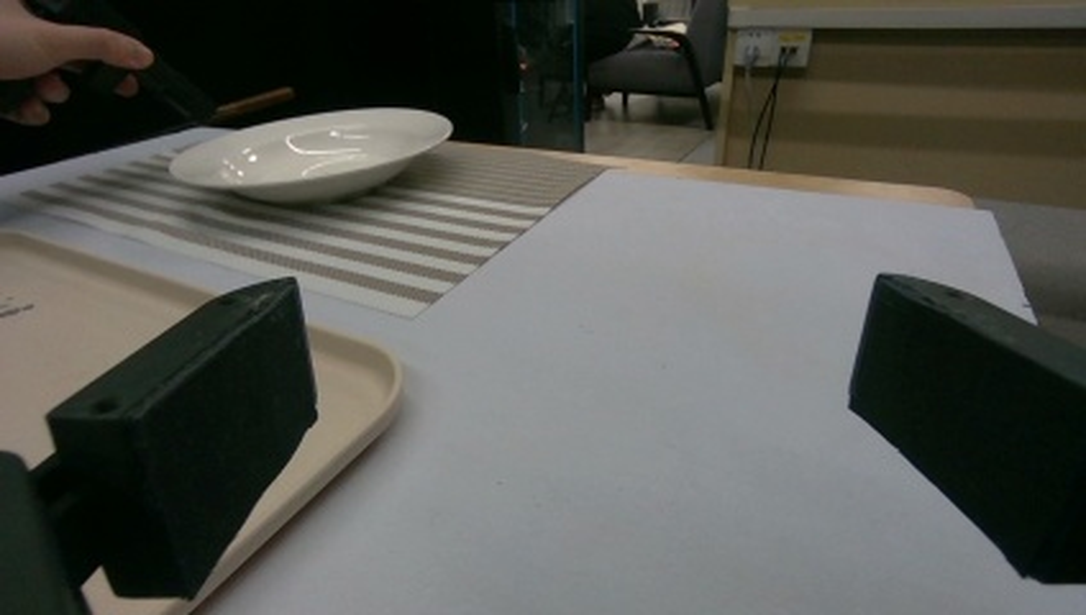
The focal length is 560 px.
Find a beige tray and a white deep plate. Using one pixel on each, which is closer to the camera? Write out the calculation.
Beige tray: at (85, 308), depth ≈ 29.1 cm
White deep plate: at (306, 160), depth ≈ 49.2 cm
Depths: 29.1 < 49.2
Closer: beige tray
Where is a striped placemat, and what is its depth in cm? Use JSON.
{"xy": [382, 249], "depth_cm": 34.1}
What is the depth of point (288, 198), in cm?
39.1
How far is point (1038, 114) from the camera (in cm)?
117.5
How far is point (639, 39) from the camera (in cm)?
279.0
